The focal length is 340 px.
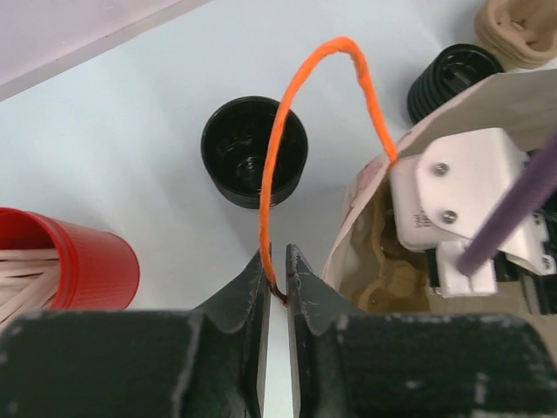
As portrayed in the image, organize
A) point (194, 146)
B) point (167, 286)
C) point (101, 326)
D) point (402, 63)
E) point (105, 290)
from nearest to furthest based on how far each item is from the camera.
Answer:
point (101, 326)
point (105, 290)
point (167, 286)
point (194, 146)
point (402, 63)

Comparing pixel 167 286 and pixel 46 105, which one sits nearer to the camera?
pixel 167 286

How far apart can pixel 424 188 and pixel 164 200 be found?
343 millimetres

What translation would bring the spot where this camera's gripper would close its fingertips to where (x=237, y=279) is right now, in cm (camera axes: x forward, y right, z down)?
(-4.8, -1.1, 0.3)

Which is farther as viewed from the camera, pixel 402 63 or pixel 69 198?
pixel 402 63

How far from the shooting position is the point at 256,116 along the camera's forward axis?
0.313 meters

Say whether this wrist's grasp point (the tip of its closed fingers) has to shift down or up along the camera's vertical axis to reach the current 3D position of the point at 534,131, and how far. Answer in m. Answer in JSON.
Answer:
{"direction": "up", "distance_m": 0.061}

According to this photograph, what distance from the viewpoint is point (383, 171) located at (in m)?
0.147

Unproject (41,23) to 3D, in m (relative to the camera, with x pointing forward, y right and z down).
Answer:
(0.392, -0.279, -0.219)

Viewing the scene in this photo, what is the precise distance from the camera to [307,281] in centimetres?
9.9

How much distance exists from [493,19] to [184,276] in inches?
18.91

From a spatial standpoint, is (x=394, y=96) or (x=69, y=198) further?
(x=394, y=96)

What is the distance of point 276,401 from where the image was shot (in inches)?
14.77

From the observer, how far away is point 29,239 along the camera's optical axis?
314 mm

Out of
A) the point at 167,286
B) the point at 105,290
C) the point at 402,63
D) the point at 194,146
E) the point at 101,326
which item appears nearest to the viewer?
the point at 101,326

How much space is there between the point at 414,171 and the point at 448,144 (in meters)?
0.017

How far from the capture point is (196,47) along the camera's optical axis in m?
0.451

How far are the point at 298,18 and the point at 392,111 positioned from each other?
0.184m

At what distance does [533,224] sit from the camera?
0.153 meters

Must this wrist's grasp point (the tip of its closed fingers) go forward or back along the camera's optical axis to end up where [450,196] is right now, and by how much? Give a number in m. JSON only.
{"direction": "back", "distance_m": 0.022}

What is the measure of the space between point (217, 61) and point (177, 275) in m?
0.280

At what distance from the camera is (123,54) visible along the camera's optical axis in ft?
1.460

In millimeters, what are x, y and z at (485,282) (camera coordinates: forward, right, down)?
(120, 73, 25)

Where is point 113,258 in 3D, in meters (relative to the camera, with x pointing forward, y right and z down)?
(0.336, -0.167, 0.046)

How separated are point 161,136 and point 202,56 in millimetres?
123

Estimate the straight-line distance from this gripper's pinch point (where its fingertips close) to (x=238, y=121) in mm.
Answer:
198

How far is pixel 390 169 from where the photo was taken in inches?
5.70
